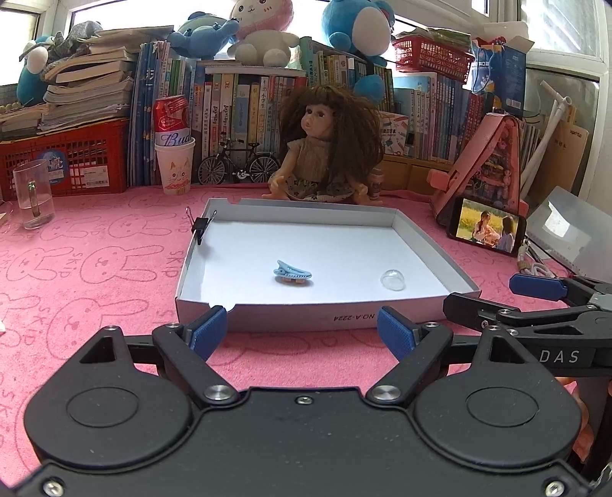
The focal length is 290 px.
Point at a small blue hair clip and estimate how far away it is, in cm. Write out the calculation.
Location: (290, 273)
Edges: (277, 268), (305, 280)
Size in the image = √((305 - 277)² + (280 - 268)²) = 30 px
True size ≈ 3.2 cm
Depth = focal length × true size / size in the image = 290 × 3.2 / 30 = 30.9 cm
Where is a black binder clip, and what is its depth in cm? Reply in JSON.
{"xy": [201, 223], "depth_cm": 31.8}
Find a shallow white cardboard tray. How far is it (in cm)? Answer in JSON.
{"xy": [347, 246], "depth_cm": 39.1}
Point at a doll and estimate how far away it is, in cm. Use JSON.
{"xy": [330, 128], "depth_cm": 47.3}
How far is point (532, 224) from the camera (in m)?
0.549
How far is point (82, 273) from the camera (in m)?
0.254
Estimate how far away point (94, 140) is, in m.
0.425
